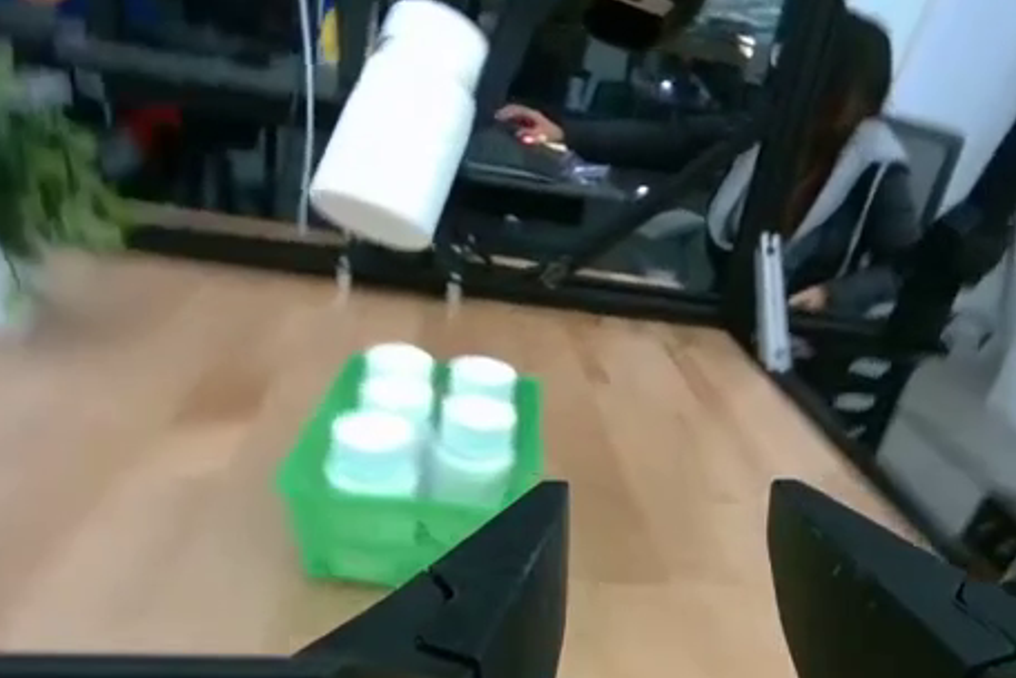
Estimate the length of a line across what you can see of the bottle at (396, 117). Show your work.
Real size ≈ 3.9 cm
Opposite edges: (348, 100), (465, 143)
Apparent size = √((465 − 348)² + (143 − 100)²) = 125 px
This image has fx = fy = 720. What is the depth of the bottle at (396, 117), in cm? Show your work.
Depth = focal length × real size / apparent size = 720 × 3.9 / 125 = 22.5 cm
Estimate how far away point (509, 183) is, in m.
1.14
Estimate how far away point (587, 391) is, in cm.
58.7
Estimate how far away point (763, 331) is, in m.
0.74
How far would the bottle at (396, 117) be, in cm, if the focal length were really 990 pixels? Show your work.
Depth = focal length × real size / apparent size = 990 × 3.9 / 125 = 30.9 cm
